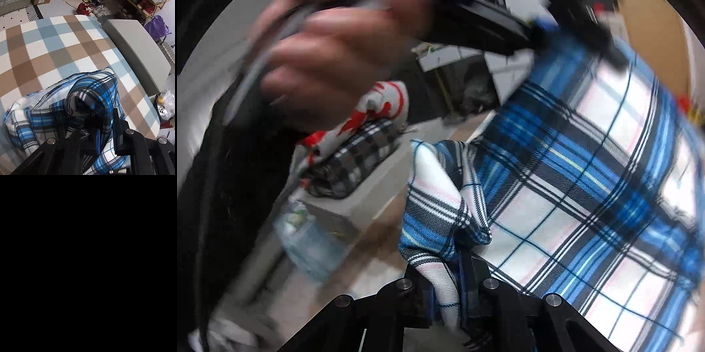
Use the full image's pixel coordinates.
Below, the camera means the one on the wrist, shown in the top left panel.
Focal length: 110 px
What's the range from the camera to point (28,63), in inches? Close to 9.3 in.
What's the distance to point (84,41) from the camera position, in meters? Around 0.328 m.
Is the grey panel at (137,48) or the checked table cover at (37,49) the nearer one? I'd say the checked table cover.
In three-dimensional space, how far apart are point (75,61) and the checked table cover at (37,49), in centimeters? It comes to 11.6 cm.
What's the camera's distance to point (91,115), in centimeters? That's 9.1 cm.
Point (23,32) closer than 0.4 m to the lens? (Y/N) Y
